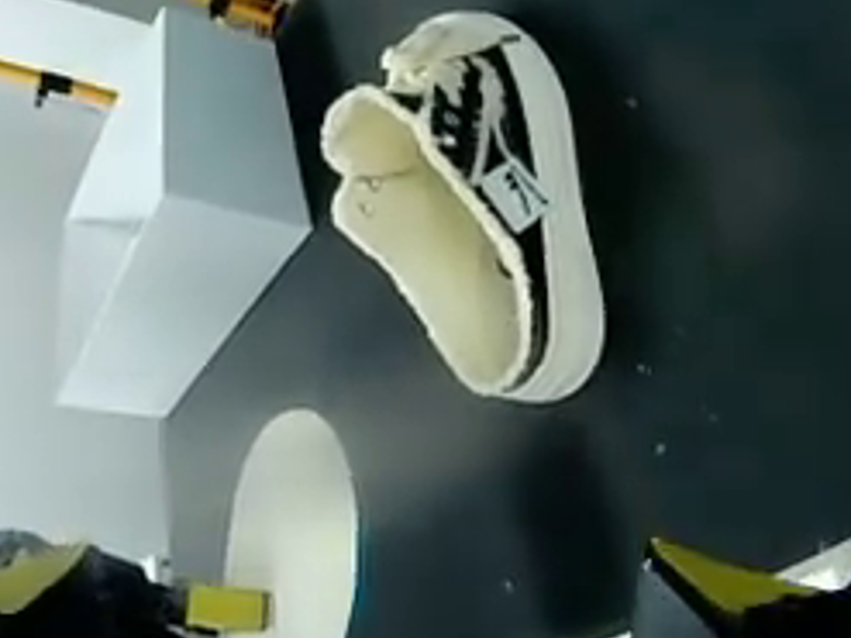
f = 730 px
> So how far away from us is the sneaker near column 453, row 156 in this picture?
Depth: 34.5 cm.
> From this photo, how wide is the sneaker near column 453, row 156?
About 12.8 cm, judging by the image.
